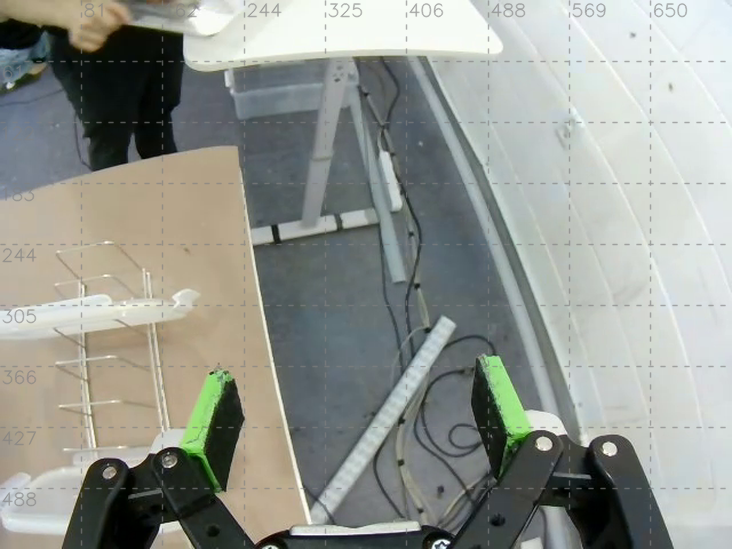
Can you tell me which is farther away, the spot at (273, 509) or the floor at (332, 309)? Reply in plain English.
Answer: Of the spot at (273, 509) and the floor at (332, 309), the more distant from the viewpoint is the floor at (332, 309).
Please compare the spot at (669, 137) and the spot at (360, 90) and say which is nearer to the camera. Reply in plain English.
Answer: Of the spot at (669, 137) and the spot at (360, 90), the camera is closer to the spot at (669, 137).
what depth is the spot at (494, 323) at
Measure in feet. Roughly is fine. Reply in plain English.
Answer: Along the camera's viewing axis, the spot at (494, 323) is 5 feet out.
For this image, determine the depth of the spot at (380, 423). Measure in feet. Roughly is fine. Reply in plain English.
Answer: The spot at (380, 423) has a depth from the camera of 5 feet.
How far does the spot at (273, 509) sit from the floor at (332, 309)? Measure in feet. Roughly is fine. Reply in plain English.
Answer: The segment joining the floor at (332, 309) and the spot at (273, 509) has a length of 4 feet.
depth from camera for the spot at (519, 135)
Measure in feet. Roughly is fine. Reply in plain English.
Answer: From where the picture was taken, the spot at (519, 135) is about 5 feet away.
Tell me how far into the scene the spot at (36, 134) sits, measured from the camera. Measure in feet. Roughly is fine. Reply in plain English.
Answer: The estimated depth of the spot at (36, 134) from the camera is 5 feet.
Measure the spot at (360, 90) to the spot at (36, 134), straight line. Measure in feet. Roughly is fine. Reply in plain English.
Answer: As the crow flies, the spot at (360, 90) to the spot at (36, 134) is 6 feet.
